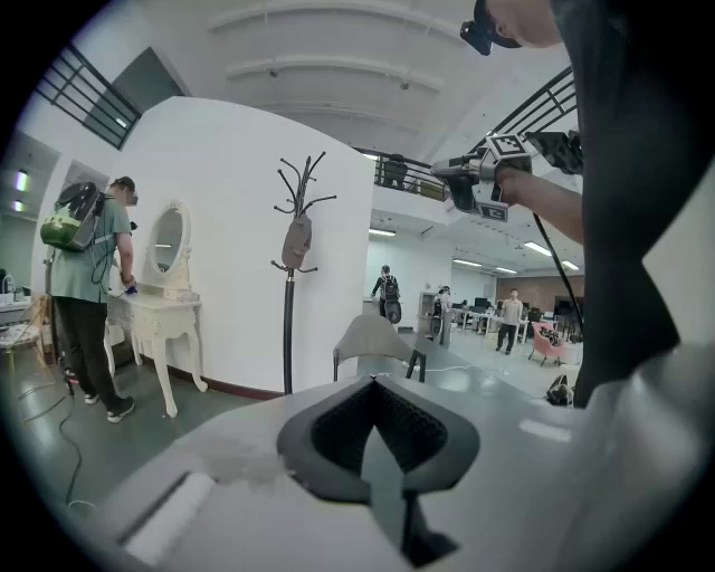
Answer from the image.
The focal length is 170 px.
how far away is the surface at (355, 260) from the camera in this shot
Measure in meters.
1.154m
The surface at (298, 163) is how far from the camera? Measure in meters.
1.099m
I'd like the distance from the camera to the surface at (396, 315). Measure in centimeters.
309.1cm
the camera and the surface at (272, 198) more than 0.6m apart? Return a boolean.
True
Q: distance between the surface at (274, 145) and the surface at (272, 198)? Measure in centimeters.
53.6cm
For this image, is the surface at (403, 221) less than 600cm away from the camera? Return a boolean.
True
